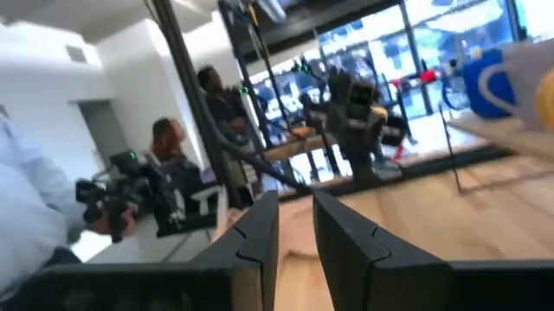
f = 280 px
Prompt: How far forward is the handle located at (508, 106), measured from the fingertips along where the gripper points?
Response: I'd say 287 mm.

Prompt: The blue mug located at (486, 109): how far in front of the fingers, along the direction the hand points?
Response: 320 mm or so.

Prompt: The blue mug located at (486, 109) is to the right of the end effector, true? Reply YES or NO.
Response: YES

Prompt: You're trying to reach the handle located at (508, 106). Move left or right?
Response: Right!

